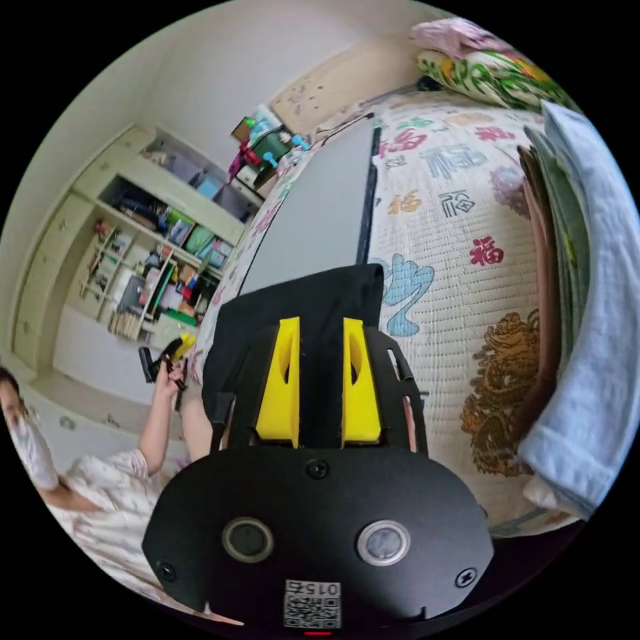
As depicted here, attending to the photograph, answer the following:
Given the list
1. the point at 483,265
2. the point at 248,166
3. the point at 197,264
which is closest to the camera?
the point at 483,265

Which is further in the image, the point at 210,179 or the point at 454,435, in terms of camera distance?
the point at 210,179

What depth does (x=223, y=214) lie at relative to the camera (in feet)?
9.810

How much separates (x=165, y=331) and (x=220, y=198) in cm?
279.6

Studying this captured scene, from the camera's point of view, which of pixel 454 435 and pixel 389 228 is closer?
pixel 454 435

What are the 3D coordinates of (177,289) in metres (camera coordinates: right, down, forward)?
(-2.564, -0.652, 2.837)

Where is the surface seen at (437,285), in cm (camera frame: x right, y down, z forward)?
(20.9, -7.0, 28.9)

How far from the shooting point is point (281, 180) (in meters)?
1.513

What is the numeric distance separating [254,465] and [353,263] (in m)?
0.411

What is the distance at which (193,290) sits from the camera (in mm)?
3081

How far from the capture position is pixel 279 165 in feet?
5.961

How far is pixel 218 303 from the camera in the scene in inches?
42.35

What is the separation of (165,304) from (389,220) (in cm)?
361.9

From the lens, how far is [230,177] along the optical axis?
2.208m

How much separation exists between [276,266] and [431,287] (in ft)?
1.749

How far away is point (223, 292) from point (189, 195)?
3.034m

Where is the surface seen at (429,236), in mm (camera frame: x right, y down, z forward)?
(230, -185, 326)

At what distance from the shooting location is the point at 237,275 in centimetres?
101.3

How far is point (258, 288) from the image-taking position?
0.695 metres

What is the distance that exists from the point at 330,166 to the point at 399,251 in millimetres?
815

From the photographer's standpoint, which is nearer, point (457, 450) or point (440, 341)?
point (457, 450)

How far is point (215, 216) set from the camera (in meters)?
2.872

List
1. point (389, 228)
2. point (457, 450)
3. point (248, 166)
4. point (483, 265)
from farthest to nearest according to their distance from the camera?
point (248, 166) > point (389, 228) > point (483, 265) > point (457, 450)
